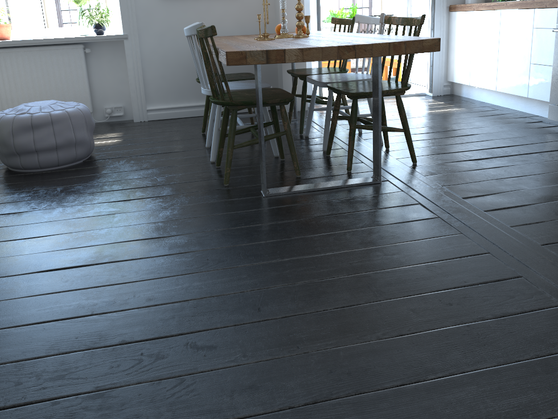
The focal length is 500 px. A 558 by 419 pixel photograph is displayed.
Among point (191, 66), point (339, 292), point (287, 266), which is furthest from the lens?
point (191, 66)

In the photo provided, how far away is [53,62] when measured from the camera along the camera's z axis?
415 cm

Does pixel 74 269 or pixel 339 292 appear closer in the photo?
pixel 339 292

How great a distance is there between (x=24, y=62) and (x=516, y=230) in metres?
3.96

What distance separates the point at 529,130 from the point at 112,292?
2.99m

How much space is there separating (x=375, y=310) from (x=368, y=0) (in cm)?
1282

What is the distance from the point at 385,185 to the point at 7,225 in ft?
5.89

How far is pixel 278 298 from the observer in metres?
1.61

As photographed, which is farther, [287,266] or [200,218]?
[200,218]

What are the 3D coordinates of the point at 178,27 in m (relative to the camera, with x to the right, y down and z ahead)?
(-0.88, -1.59, 4.24)

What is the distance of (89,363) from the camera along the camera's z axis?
4.48ft

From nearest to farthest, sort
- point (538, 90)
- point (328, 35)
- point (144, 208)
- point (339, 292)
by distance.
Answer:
point (339, 292)
point (144, 208)
point (328, 35)
point (538, 90)

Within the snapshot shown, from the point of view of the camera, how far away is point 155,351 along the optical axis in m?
1.40

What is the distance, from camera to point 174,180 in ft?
9.12

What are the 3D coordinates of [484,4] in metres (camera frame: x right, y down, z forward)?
(1.78, -1.76, 4.16)

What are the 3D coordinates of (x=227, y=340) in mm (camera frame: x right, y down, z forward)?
(-142, 355, 1431)

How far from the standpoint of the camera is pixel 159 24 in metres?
4.20

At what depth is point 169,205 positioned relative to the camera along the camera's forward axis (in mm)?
2439

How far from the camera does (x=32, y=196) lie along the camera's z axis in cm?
265

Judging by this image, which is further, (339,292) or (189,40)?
(189,40)

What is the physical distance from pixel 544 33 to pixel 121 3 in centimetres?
335

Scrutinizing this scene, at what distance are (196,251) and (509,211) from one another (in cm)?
133

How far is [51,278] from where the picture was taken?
1.80 metres
